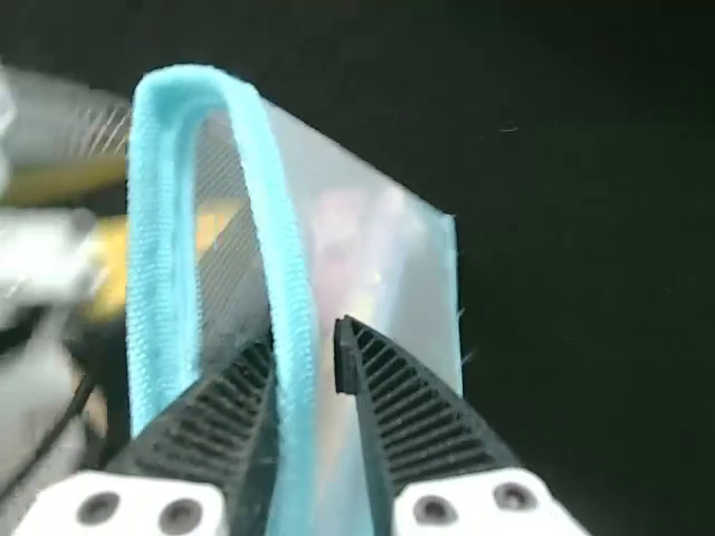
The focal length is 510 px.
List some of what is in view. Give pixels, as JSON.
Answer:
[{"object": "pouch wall", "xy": [369, 256]}]

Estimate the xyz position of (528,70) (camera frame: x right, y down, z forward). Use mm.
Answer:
(118, -127, 338)

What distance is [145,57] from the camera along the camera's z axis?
32.7 cm

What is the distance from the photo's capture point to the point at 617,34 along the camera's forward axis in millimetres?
346

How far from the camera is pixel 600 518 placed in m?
0.288

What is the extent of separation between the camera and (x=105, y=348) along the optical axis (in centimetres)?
29.0

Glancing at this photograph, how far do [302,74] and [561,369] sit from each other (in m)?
0.245

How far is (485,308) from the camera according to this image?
308mm

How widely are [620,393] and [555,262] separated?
0.280 ft

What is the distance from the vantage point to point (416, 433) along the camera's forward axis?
0.307ft

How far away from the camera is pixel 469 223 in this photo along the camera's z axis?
31.7cm

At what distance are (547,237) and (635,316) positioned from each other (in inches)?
2.77

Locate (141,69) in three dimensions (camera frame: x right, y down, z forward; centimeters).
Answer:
(-13.4, -12.3, 32.5)

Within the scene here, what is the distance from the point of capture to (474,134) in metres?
0.328

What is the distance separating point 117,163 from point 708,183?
0.374m
